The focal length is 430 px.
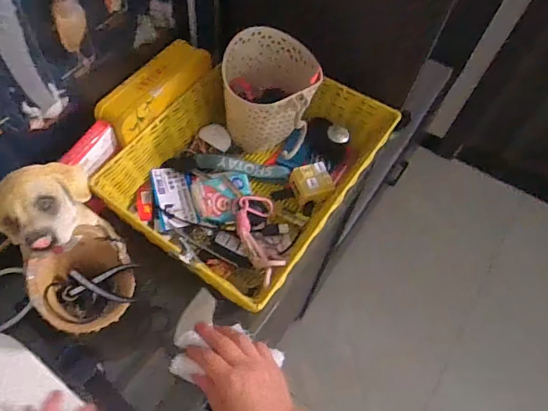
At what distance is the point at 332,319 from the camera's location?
4.625 feet

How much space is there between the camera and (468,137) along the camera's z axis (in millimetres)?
1662

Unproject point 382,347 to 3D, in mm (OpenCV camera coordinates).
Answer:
(323, 431, 1362)

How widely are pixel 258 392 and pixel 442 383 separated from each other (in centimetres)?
116.1

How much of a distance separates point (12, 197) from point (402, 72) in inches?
19.25

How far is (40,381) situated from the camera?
16.35 inches

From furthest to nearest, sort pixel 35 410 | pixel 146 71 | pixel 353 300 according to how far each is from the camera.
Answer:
pixel 353 300 → pixel 146 71 → pixel 35 410

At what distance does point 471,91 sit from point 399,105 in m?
1.11

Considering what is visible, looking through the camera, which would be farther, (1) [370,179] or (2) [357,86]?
(1) [370,179]

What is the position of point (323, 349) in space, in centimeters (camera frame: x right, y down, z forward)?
(14.9, 44.9, 137.8)

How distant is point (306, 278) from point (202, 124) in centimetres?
87.7

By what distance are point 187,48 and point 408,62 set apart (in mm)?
285

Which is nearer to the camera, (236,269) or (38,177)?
(38,177)

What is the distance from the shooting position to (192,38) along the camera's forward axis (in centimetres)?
60.7

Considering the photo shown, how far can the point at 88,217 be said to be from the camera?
1.493 feet

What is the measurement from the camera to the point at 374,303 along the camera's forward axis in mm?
1454

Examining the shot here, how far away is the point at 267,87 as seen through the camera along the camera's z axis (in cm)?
59.0

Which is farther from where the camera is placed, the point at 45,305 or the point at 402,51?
the point at 402,51

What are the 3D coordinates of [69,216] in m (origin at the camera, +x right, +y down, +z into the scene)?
(-0.201, 0.011, 0.399)

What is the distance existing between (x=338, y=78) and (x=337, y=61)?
2.2 cm

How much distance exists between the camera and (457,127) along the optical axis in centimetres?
166.9

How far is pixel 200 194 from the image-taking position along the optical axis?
55.2 centimetres

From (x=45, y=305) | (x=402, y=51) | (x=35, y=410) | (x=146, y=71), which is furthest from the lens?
(x=402, y=51)
